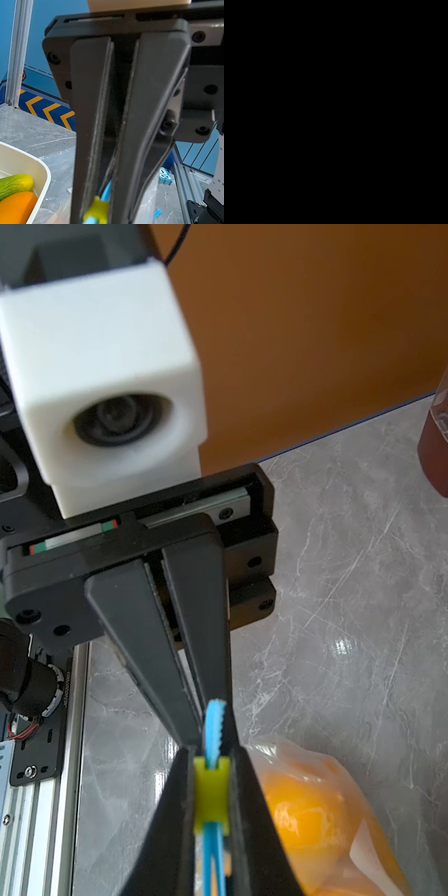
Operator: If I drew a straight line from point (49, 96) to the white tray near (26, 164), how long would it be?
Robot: roughly 43.3 centimetres
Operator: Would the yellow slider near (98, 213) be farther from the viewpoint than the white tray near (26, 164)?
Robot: no
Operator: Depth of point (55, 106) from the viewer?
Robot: roughly 87.4 centimetres
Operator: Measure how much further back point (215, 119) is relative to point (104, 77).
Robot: roughly 3.8 centimetres
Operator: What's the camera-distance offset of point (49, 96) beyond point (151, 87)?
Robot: roughly 77.9 centimetres
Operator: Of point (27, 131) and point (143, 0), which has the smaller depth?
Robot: point (143, 0)
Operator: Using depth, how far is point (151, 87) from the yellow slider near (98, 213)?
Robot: roughly 5.0 centimetres
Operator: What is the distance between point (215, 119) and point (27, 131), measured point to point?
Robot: roughly 67.6 centimetres
